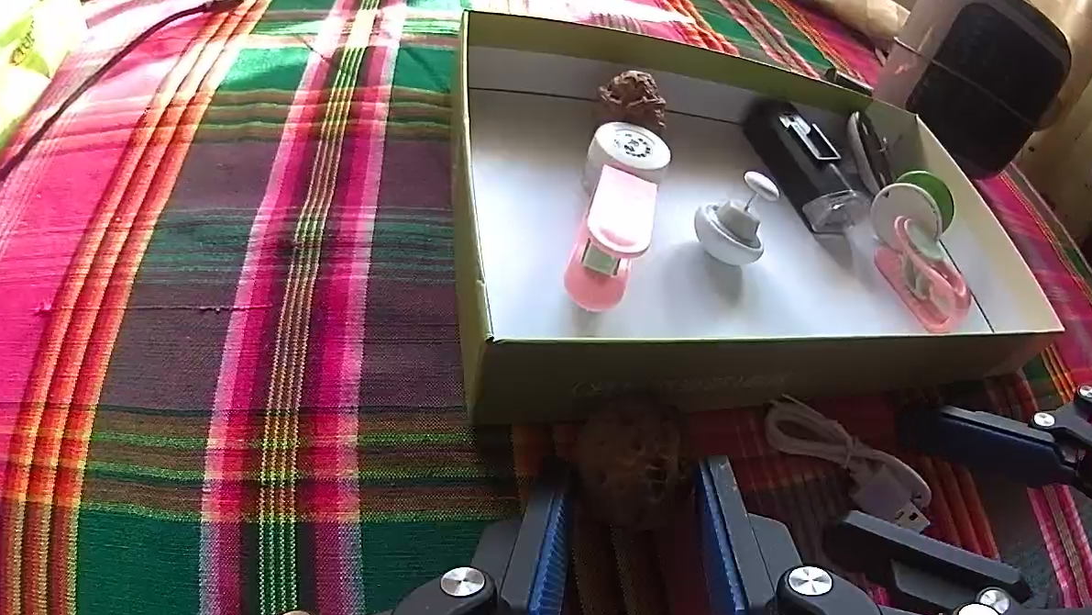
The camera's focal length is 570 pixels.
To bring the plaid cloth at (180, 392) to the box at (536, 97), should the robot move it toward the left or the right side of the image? right
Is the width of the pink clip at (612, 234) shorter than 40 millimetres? yes
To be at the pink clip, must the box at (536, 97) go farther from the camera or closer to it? closer
